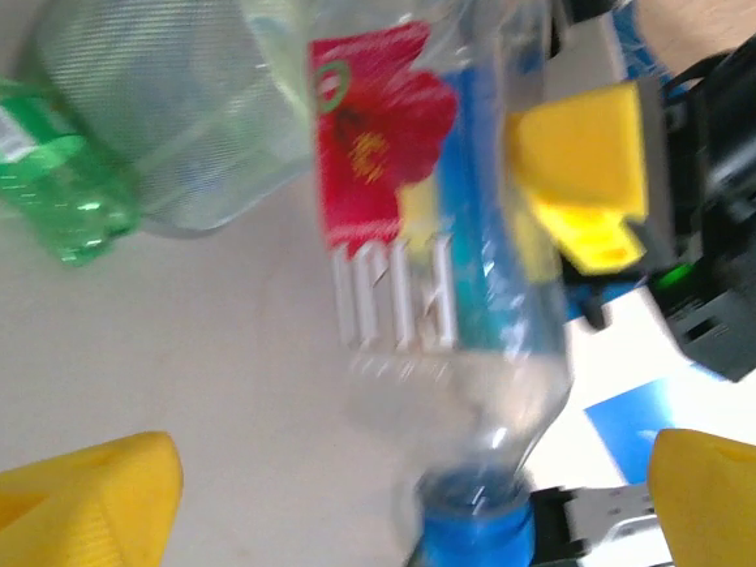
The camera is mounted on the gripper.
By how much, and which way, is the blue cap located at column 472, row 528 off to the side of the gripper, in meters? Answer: right by 0.016m
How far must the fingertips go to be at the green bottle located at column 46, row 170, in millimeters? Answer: 326mm
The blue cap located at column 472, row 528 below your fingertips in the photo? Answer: yes
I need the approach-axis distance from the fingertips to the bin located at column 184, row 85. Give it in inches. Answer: 11.3in
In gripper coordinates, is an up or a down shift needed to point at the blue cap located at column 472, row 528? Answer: down
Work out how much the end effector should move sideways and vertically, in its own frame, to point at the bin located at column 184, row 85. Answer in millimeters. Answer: left by 150mm, up by 34mm
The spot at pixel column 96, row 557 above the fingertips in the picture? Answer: no
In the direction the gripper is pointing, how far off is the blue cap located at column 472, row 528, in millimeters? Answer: 21mm
